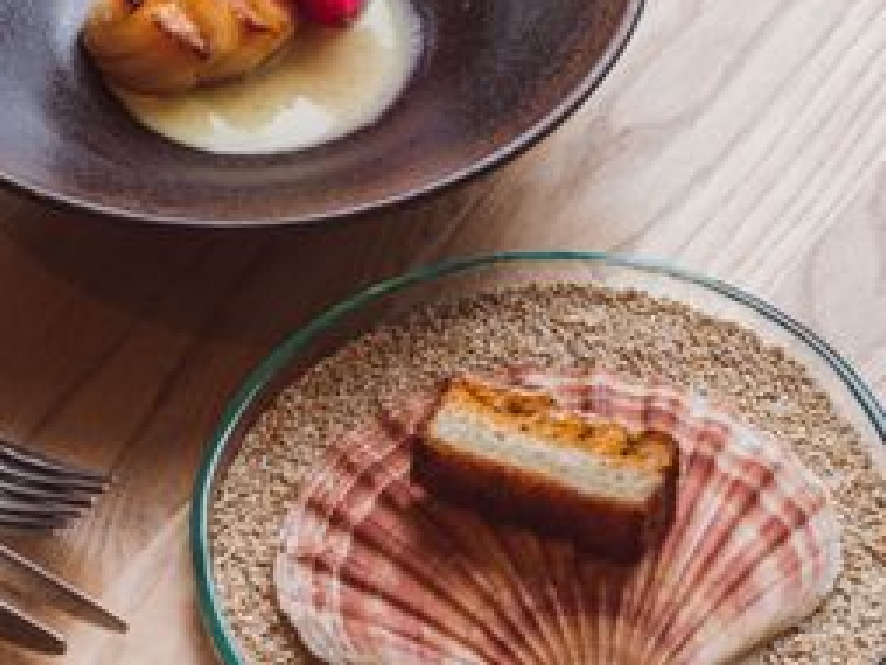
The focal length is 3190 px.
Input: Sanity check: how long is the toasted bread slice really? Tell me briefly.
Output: 2.6 inches end to end.
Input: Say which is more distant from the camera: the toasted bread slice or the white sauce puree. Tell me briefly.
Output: The white sauce puree, it's more distant.
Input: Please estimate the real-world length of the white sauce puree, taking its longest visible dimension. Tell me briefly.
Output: My estimate is 3.3 inches.
